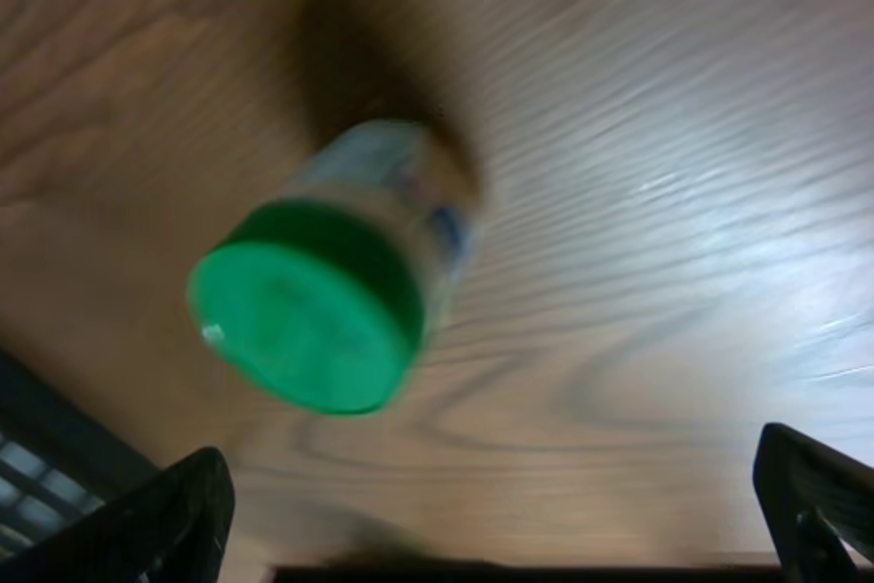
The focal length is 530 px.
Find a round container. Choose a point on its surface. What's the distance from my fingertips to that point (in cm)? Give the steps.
Where the fingertips would meet: at (478, 482), depth ~ 9.5 cm
Round container: at (319, 289), depth ~ 13.1 cm
Forward = object depth - fingertip depth = 13.1 - 9.5 = 3.6 cm
Right of the fingertips ~ -3.9 cm
Down from the fingertips ~ -3.5 cm
Distance = sqrt(forward**2 + right**2 + down**2) = sqrt(3.6**2 + (-3.9)**2 + (-3.5)**2) = 6.4 cm
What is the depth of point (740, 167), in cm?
16.7
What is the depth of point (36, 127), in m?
0.243
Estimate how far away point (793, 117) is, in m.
0.154
